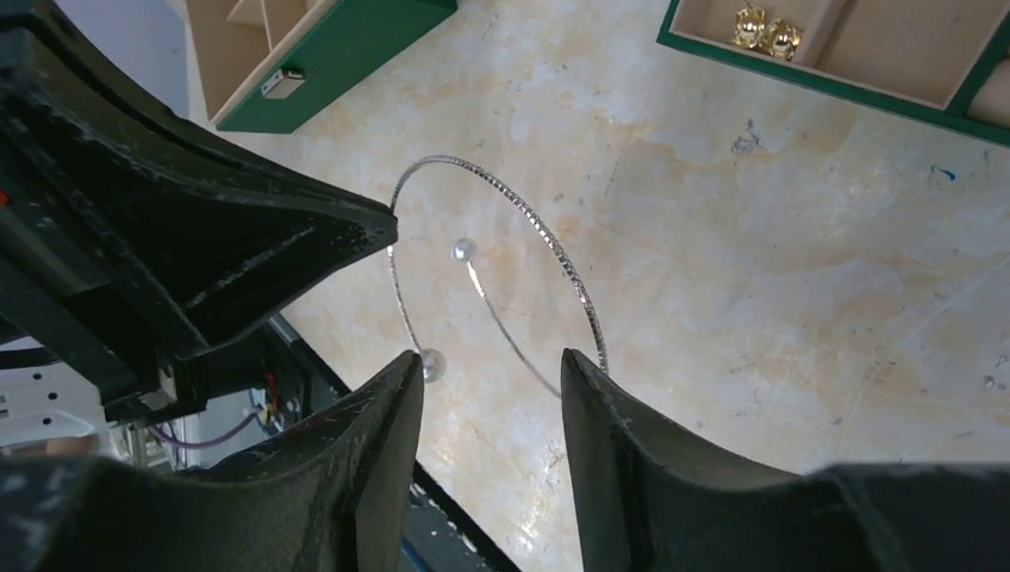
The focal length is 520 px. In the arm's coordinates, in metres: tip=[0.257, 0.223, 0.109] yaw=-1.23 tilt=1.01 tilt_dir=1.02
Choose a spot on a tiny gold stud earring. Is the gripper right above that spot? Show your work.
Tiny gold stud earring: pixel (748, 32)
Where the gripper would land: (657, 313)
Offset right in the picture: about 0.035 m
Offset up in the picture: about 0.102 m
Picture right, in the arm's axes = (cos(yaw), sin(yaw)) = (cos(-1.23), sin(-1.23)) = (0.334, -0.942)
Picture up, in the arm's axes = (-sin(yaw), cos(yaw)) = (0.942, 0.334)
Move = offset right * picture right + offset up * picture up = 0.035 * (0.334, -0.942) + 0.102 * (0.942, 0.334) = (0.108, 0.001) m
Target = tip + move = (0.257, 0.223) + (0.108, 0.001) = (0.365, 0.224) m
Length of the move = sqrt(0.108^2 + 0.001^2) = 0.108 m
Lined up (within 0.02 m)? 0.108 >= 0.02, so no
